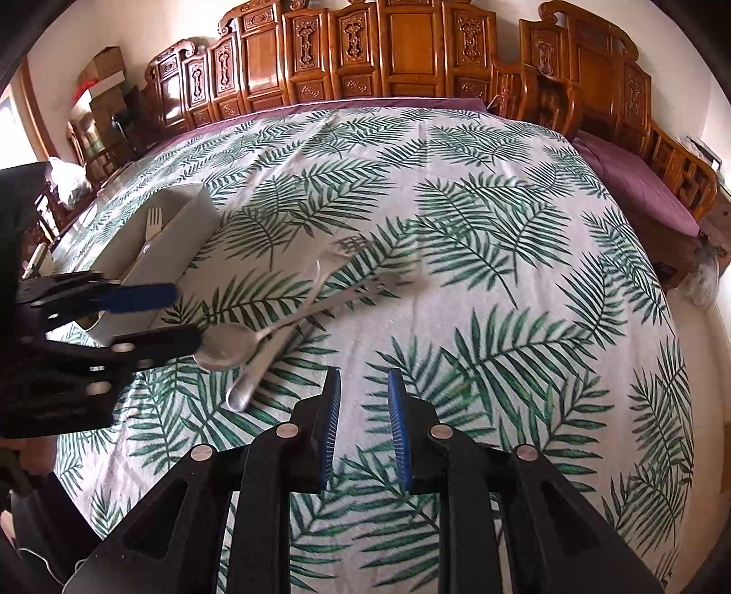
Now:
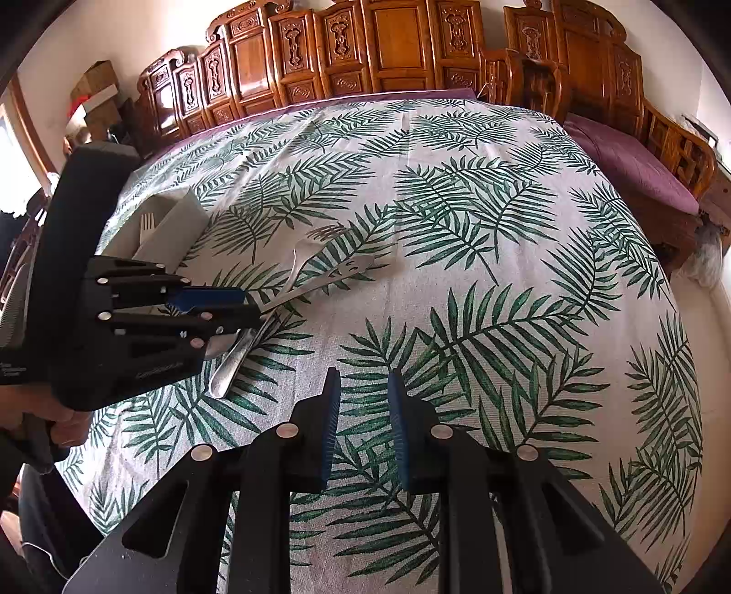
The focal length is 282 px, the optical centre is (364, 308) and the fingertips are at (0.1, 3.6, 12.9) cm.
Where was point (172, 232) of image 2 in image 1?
[183, 231]
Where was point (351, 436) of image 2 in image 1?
[378, 453]
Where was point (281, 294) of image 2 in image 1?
[304, 306]
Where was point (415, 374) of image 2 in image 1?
[441, 394]
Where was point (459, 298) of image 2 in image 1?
[481, 319]
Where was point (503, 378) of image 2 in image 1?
[521, 398]
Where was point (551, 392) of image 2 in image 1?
[563, 412]
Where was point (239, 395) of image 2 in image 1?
[260, 410]
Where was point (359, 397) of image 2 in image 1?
[386, 415]
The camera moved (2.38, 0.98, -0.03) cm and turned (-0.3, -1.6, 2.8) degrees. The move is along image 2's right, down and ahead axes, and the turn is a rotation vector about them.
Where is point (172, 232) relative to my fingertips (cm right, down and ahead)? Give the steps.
In image 1: (183, 231)
Lens distortion: too large to triangulate
Depth by eye ~ 24.5 cm
Right of the camera ~ -20.7 cm
Down from the camera ~ -8.2 cm
From the fingertips = (right, down, depth) - fingertips = (-20.7, -8.2, 24.5) - (0.1, 3.6, 12.9) = (-20.8, -11.8, 11.6) cm
If I closed now, would that point be between the fingertips? no
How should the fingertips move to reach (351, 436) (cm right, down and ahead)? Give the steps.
In image 1: (378, 453)
Lens distortion: too large to triangulate
Depth by eye ~ 14.7 cm
Right of the camera ~ -0.7 cm
Down from the camera ~ 7.2 cm
From the fingertips = (right, down, depth) - fingertips = (-0.7, 7.2, 14.7) - (0.1, 3.6, 12.9) = (-0.8, 3.6, 1.8) cm
If I closed now, would that point be between the fingertips? no
